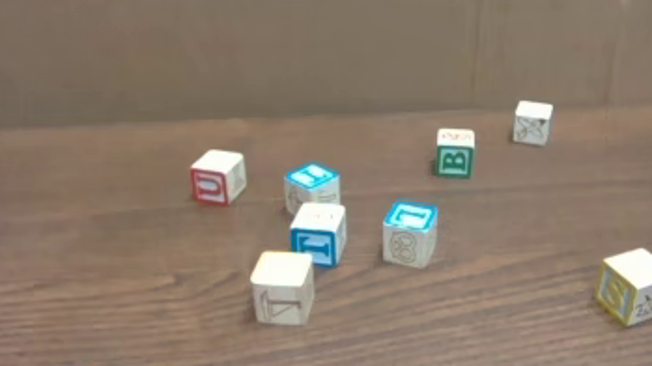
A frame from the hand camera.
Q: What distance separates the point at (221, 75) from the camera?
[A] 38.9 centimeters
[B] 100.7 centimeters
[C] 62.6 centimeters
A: C
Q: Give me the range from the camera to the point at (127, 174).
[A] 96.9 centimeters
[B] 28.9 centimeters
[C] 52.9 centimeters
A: C
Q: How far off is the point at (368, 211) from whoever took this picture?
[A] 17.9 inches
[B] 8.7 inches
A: A
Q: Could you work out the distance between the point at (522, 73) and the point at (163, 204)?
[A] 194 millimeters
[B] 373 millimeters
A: B
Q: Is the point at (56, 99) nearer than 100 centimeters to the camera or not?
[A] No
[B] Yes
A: B
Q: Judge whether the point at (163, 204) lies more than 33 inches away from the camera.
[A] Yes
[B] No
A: B
